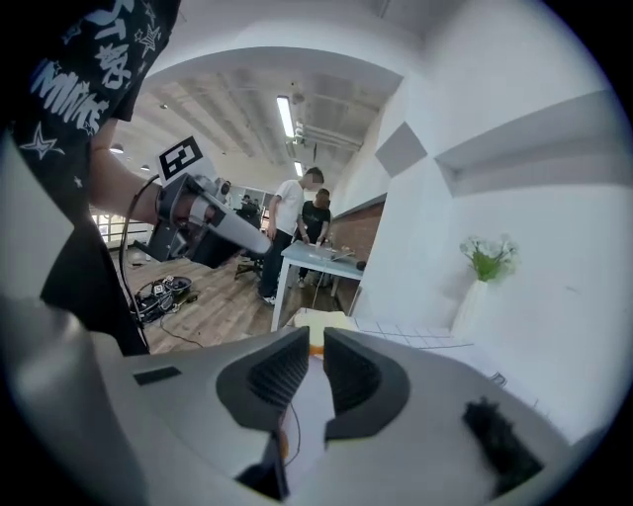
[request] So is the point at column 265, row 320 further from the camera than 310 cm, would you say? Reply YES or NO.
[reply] NO
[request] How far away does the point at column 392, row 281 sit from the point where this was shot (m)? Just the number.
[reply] 0.678
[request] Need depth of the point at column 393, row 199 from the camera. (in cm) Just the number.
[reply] 86.5
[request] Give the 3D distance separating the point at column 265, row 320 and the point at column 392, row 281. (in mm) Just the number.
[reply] 1241
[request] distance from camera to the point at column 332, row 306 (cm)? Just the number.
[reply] 201.0
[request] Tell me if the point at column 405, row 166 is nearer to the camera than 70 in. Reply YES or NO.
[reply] YES
